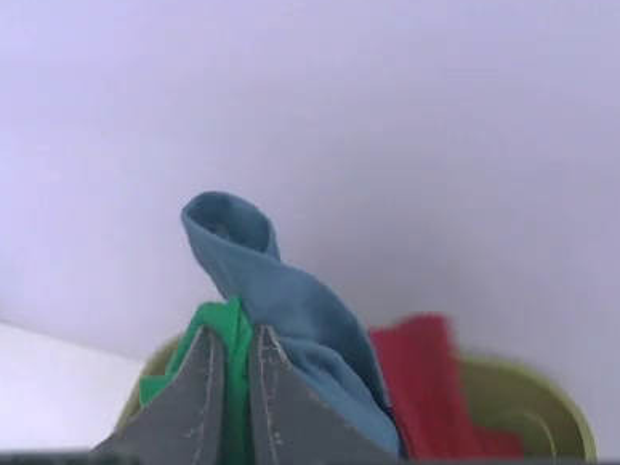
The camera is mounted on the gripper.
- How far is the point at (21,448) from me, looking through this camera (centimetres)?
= 69.0
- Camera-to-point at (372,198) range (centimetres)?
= 51.2
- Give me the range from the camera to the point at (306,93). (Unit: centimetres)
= 47.1
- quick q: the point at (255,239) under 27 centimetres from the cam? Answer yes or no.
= Yes.
